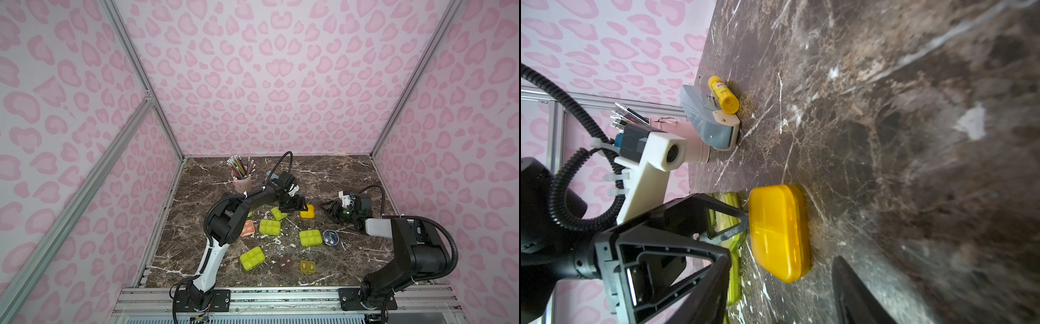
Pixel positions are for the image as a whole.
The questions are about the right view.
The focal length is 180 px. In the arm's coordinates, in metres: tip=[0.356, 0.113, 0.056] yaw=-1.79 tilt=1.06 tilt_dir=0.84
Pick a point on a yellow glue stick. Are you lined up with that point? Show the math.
Yellow glue stick: at (723, 95)
Spot straight below the gripper: (839, 244)
Error right in the picture ≈ -0.182 m
Error up in the picture ≈ 0.136 m
Picture right, in the arm's axes = (cos(yaw), sin(yaw)) = (cos(-1.79), sin(-1.79)) = (-0.217, -0.976)
Picture up, in the arm's axes = (-sin(yaw), cos(yaw)) = (0.976, -0.217)
Move = error right × picture right + error up × picture up = -0.182 × (-0.217, -0.976) + 0.136 × (0.976, -0.217) = (0.172, 0.148) m
Target = tip + move = (0.356, 0.113) + (0.172, 0.148) = (0.528, 0.261) m
Length of the move = √(0.172² + 0.148²) = 0.227 m
Lined up (within 0.02 m)? 0.227 ≥ 0.02, so no
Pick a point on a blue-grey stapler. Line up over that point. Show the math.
Blue-grey stapler: at (709, 123)
Spot straight below the gripper: (839, 244)
Error right in the picture ≈ -0.171 m
Error up in the picture ≈ 0.095 m
Picture right, in the arm's axes = (cos(yaw), sin(yaw)) = (cos(-1.79), sin(-1.79)) = (-0.217, -0.976)
Picture up, in the arm's axes = (-sin(yaw), cos(yaw)) = (0.976, -0.217)
Move = error right × picture right + error up × picture up = -0.171 × (-0.217, -0.976) + 0.095 × (0.976, -0.217) = (0.130, 0.146) m
Target = tip + move = (0.356, 0.113) + (0.130, 0.146) = (0.486, 0.259) m
Length of the move = √(0.130² + 0.146²) = 0.195 m
Lined up already (within 0.02 m)? 0.195 ≥ 0.02, so no
